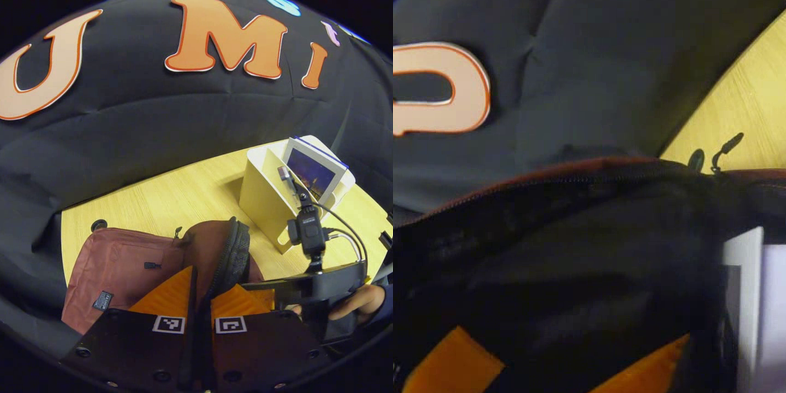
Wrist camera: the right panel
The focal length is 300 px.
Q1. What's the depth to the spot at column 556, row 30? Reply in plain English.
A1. The estimated depth of the spot at column 556, row 30 from the camera is 34.1 centimeters.

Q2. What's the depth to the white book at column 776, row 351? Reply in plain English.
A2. The estimated depth of the white book at column 776, row 351 from the camera is 8.1 centimeters.

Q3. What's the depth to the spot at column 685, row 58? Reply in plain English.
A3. The estimated depth of the spot at column 685, row 58 from the camera is 38.1 centimeters.

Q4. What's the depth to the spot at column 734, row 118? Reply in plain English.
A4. The estimated depth of the spot at column 734, row 118 from the camera is 36.1 centimeters.

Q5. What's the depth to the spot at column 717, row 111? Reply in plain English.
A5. The estimated depth of the spot at column 717, row 111 from the camera is 41.2 centimeters.

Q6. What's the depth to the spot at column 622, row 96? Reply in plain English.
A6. The estimated depth of the spot at column 622, row 96 from the camera is 45.5 centimeters.

